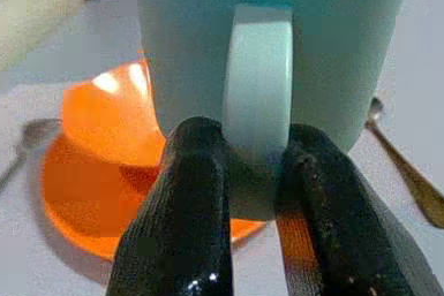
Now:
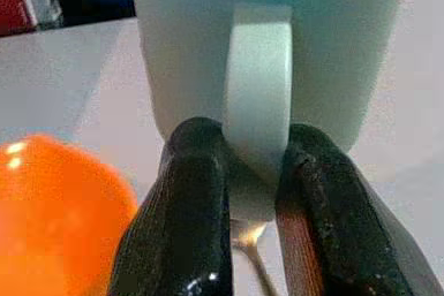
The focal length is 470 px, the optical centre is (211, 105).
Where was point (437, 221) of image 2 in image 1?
out of view
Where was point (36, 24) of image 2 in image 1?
out of view
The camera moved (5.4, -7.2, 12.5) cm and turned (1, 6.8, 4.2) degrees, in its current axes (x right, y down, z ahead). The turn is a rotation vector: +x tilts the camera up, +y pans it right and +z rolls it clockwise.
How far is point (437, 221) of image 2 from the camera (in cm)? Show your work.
Same point in image 1: out of view, so can't triangulate
Depth ≈ 28.7 cm
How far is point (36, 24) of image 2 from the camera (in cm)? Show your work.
Same point in image 1: out of view, so can't triangulate
Depth ≈ 82.8 cm
